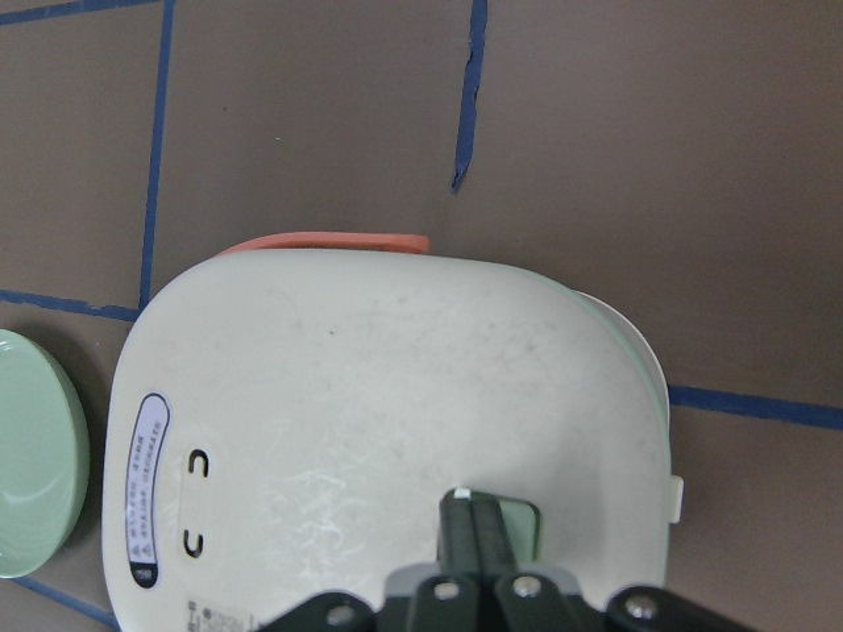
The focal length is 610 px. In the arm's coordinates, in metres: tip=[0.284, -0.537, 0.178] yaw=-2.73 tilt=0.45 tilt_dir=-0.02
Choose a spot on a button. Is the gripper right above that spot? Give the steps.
Button: pixel (522, 519)
Going straight down, the gripper lands at: (586, 444)
Offset right in the picture ≈ 0.015 m (as if seen from straight overhead; perspective puts the point's pixel left of the landing spot)
Offset up in the picture ≈ 0.008 m (as if seen from straight overhead; perspective puts the point's pixel below the landing spot)
Picture right, in the arm's axes = (cos(yaw), sin(yaw)) = (cos(-2.73), sin(-2.73)) = (-0.916, -0.400)
Picture up, in the arm's axes = (-sin(yaw), cos(yaw)) = (0.400, -0.916)
Move = offset right * picture right + offset up * picture up = 0.015 * (-0.916, -0.400) + 0.008 * (0.400, -0.916) = (-0.011, -0.013) m
New position = tip + move = (0.284, -0.537) + (-0.011, -0.013) = (0.273, -0.550) m
Distance to move = sqrt((-0.011)^2 + (-0.013)^2) = 0.017 m
Lined up (within 0.02 m)? 0.017 < 0.02, so yes
